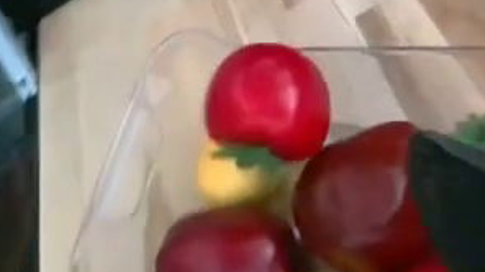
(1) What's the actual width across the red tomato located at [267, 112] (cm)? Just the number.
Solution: 6.6
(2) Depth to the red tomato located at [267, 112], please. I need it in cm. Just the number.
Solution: 27.1
